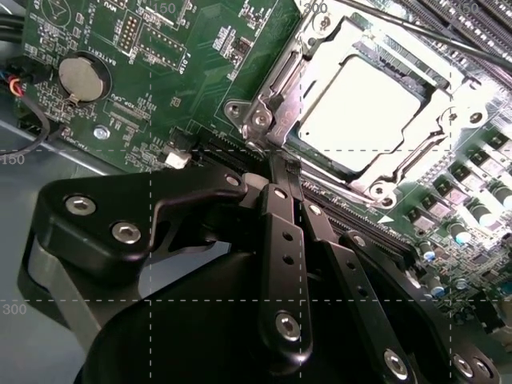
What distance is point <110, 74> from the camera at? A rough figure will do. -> 14 cm
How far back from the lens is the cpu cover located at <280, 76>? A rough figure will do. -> 13 cm
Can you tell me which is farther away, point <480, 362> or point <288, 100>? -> point <288, 100>
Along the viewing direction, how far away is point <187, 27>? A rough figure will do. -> 13 cm
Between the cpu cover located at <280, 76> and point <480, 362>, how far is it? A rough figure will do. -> 12 cm
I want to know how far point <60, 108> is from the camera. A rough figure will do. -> 16 cm
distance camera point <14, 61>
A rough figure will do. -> 13 cm
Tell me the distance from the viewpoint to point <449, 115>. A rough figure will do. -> 14 cm
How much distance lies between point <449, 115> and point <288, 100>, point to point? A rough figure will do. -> 7 cm
